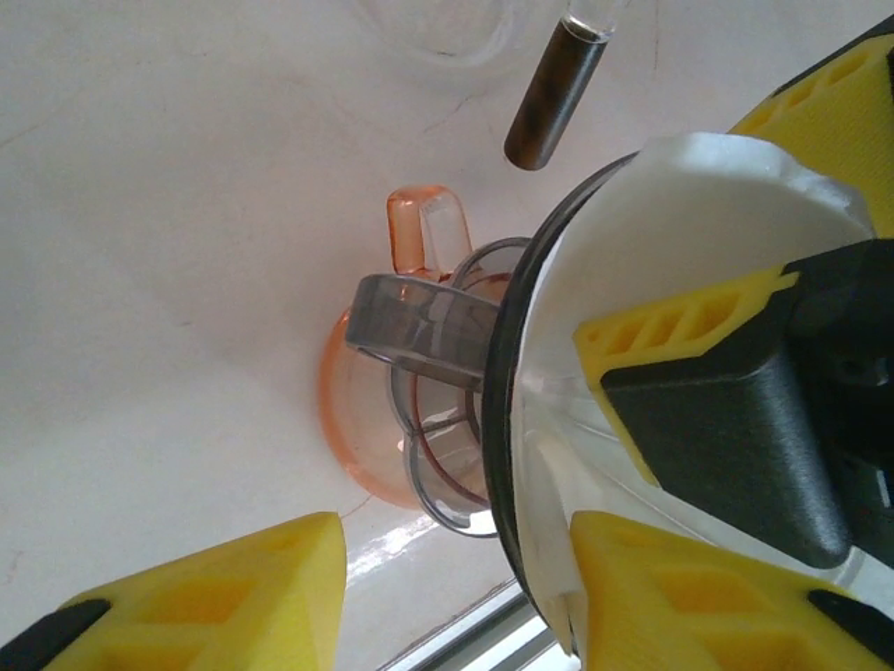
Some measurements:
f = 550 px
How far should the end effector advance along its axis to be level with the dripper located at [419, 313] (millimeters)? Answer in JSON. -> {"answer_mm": 21}
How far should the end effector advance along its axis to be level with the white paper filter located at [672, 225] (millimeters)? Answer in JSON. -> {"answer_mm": 42}
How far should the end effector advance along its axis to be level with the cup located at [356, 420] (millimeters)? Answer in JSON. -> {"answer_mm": 129}
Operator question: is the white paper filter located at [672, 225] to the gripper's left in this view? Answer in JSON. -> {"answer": false}
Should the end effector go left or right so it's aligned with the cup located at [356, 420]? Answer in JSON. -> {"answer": "left"}
